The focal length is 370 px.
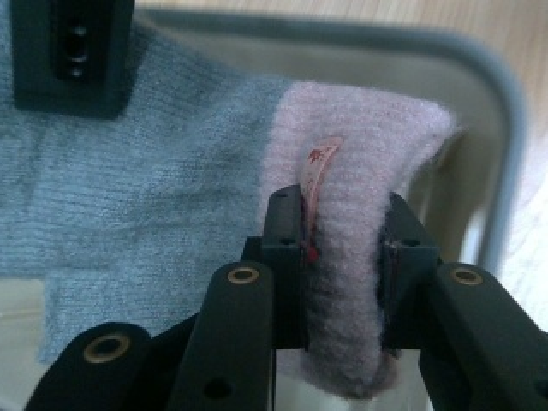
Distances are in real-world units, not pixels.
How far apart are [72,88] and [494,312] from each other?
10.8 cm

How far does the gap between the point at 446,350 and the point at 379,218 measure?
3.4 centimetres

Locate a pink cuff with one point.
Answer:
[355, 161]

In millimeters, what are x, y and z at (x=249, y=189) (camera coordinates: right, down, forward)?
(-8, -5, 124)

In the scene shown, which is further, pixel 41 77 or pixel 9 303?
pixel 9 303

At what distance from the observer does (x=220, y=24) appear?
16.8 centimetres

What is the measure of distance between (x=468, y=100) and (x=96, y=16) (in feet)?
0.42

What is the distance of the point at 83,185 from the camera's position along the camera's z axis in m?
0.10

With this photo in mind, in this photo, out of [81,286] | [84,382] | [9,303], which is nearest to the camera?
[84,382]

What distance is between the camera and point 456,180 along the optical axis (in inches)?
7.68

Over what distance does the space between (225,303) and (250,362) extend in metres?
0.01

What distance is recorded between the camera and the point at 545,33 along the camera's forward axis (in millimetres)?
200

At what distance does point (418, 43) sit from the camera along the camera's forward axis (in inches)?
5.21

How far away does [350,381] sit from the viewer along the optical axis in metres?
0.09

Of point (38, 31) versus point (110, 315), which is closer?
point (38, 31)

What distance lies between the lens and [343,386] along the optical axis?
87 millimetres

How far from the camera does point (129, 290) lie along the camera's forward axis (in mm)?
110

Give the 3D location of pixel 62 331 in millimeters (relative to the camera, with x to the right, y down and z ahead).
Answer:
(-59, 35, 108)
